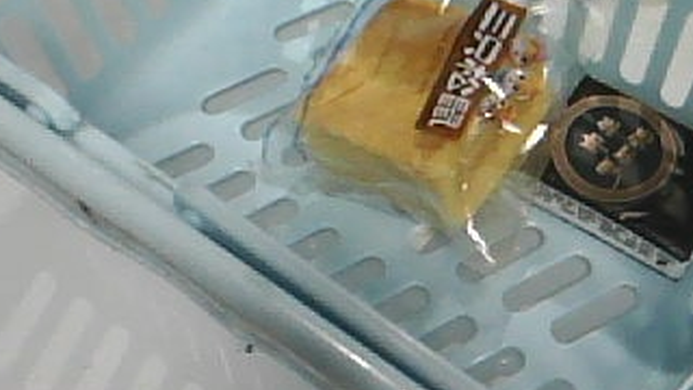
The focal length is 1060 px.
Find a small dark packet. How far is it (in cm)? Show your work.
Position in the image: (635, 178)
Endpoints: (597, 238), (664, 116)
Span in pixels = √((664 - 597)² + (238 - 116)²) = 139 px
True span ≈ 5.5 cm
Distance = focal length · true span / span in pixels = 1060 · 5.5 / 139 = 41.9 cm
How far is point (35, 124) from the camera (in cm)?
23.4
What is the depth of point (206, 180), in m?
0.430
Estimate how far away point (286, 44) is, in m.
0.464
